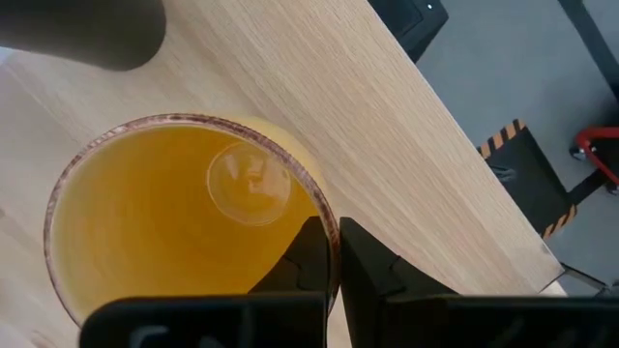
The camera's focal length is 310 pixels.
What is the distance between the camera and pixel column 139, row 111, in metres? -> It's about 0.199 m away.
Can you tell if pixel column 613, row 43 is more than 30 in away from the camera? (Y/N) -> Y
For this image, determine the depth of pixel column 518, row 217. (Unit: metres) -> Pixel column 518, row 217 sits about 0.224 m away.
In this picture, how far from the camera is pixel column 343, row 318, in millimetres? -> It's roughly 229 mm from the lens.
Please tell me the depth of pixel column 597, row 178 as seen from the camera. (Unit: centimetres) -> Looks like 129.9 cm.
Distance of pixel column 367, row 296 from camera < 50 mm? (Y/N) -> N
